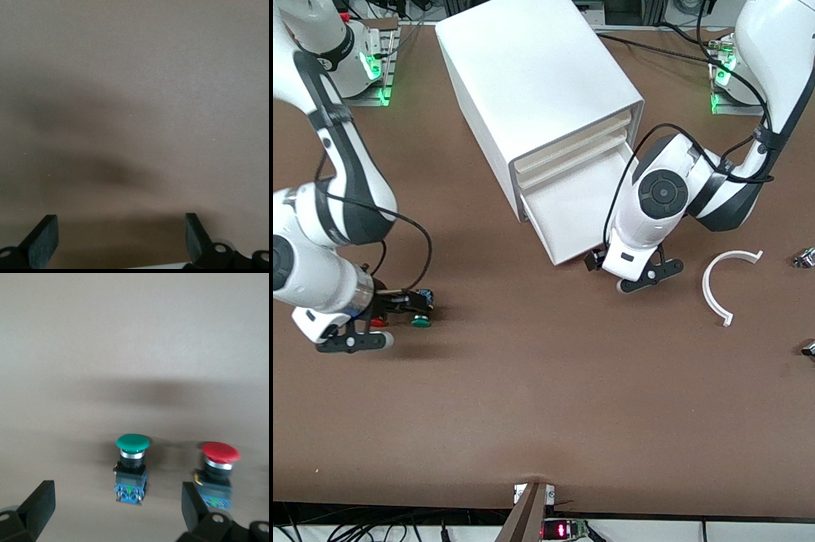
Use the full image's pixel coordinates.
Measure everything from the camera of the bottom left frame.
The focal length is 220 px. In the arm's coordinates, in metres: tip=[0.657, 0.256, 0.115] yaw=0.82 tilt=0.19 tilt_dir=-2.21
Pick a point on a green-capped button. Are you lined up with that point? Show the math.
Green-capped button: pixel (132, 466)
Going straight down, the gripper lands at: (138, 452)
Gap right in the picture ≈ -0.008 m
Gap up in the picture ≈ -0.019 m
Picture right, in the arm's axes = (cos(yaw), sin(yaw)) = (cos(0.82), sin(0.82)) = (0.682, 0.731)
Picture up, in the arm's axes = (-sin(yaw), cos(yaw)) = (-0.731, 0.682)
Move = gap right · picture right + gap up · picture up = -0.008 · (0.682, 0.731) + (-0.019) · (-0.731, 0.682) = (0.008, -0.019) m
Target = tip + move = (0.657, 0.256) + (0.008, -0.019) = (0.665, 0.237) m
Length of the move = √(0.008² + (-0.019)²) = 0.021 m
Lined up (within 0.02 m)? 0.021 ≥ 0.02, so no
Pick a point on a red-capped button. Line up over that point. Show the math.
Red-capped button: pixel (217, 472)
Going straight down, the gripper lands at: (138, 452)
Gap right in the picture ≈ 0.086 m
Gap up in the picture ≈ -0.020 m
Picture right, in the arm's axes = (cos(yaw), sin(yaw)) = (cos(0.82), sin(0.82)) = (0.682, 0.731)
Picture up, in the arm's axes = (-sin(yaw), cos(yaw)) = (-0.731, 0.682)
Move = gap right · picture right + gap up · picture up = 0.086 · (0.682, 0.731) + (-0.020) · (-0.731, 0.682) = (0.073, 0.049) m
Target = tip + move = (0.657, 0.256) + (0.073, 0.049) = (0.730, 0.305) m
Length of the move = √(0.073² + 0.049²) = 0.088 m
Already lined up (within 0.02 m)? 0.088 ≥ 0.02, so no
